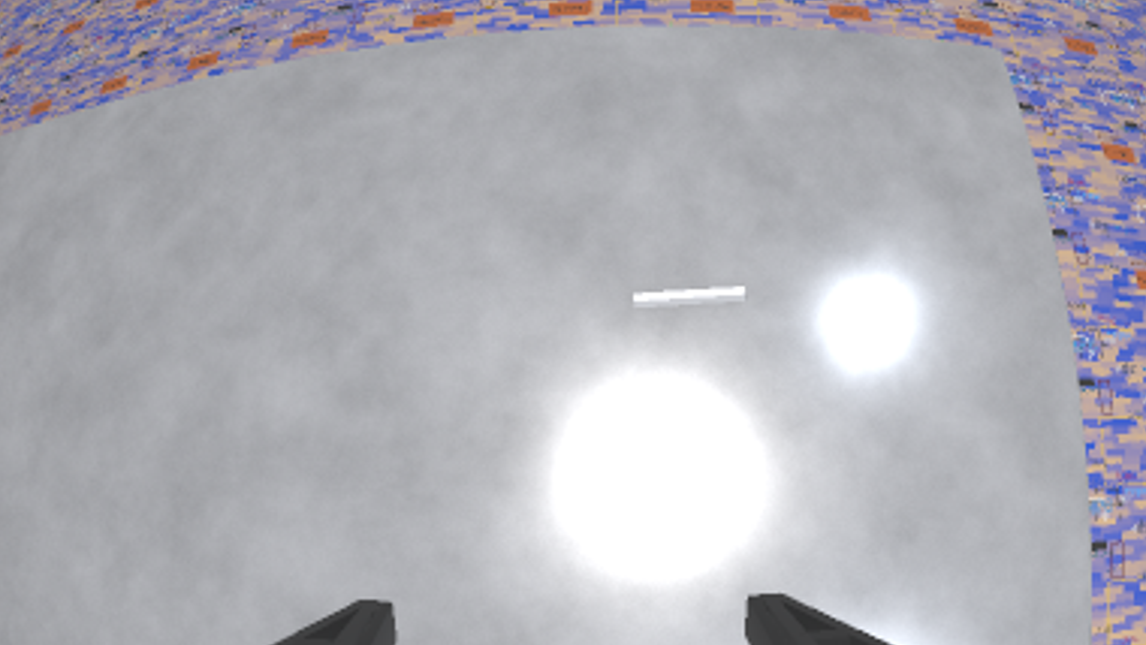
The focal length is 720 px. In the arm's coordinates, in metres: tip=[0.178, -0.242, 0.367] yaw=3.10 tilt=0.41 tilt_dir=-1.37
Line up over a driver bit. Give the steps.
Driver bit: at (689, 296)
Spot straight below the gripper: (620, 581)
Error right in the image ≈ 0.044 m
Error up in the image ≈ 0.157 m
Image right, in the arm's axes = (cos(yaw), sin(yaw)) = (cos(3.10), sin(3.10)) = (-0.999, 0.042)
Image up, in the arm's axes = (-sin(yaw), cos(yaw)) = (-0.042, -0.999)
Move = error right × image right + error up × image up = 0.044 × (-0.999, 0.042) + 0.157 × (-0.042, -0.999) = (-0.051, -0.155) m
New position = tip + move = (0.178, -0.242) + (-0.051, -0.155) = (0.127, -0.397) m
Distance to move = √((-0.051)² + (-0.155)²) = 0.163 m
Already lined up (within 0.02 m)? 0.163 ≥ 0.02, so no
